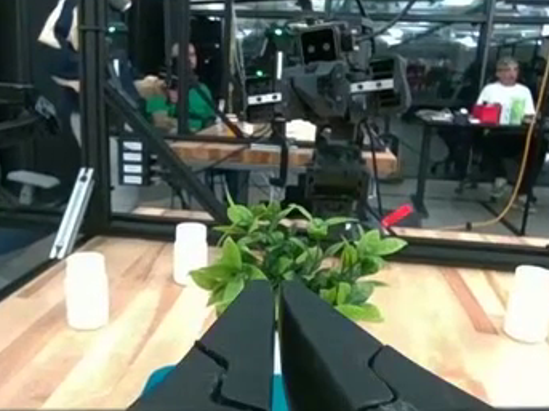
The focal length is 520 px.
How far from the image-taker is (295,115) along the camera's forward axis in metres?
0.571

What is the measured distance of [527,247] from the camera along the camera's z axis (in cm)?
79.7

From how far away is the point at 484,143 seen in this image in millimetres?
4245

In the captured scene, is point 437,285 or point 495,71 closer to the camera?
point 437,285

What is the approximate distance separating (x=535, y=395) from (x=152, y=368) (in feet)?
1.084

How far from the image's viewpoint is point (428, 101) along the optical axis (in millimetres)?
4550

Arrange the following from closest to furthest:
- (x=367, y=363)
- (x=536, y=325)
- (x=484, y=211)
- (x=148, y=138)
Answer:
1. (x=367, y=363)
2. (x=536, y=325)
3. (x=148, y=138)
4. (x=484, y=211)

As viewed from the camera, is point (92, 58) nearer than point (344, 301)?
No

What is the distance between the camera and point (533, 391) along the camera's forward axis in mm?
459

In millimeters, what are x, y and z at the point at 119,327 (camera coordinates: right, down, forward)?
(-160, 125, 520)

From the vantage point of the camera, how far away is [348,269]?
0.394 m

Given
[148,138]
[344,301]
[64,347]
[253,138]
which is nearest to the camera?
[344,301]

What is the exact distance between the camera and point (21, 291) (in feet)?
1.920

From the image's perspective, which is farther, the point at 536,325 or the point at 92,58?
the point at 92,58

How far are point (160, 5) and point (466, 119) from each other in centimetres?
235.8

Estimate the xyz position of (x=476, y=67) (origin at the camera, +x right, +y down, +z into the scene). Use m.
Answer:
(1.674, -1.146, 4.471)

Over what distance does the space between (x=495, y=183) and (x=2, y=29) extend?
12.561 ft

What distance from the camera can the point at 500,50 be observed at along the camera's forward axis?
445.2cm

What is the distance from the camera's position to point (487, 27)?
441.7 centimetres

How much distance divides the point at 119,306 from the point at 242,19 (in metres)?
4.373

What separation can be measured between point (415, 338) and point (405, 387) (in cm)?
50.5

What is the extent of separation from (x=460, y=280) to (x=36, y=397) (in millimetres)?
534

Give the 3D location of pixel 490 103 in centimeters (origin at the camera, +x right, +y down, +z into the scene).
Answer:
(155.4, -73.8, 387.4)
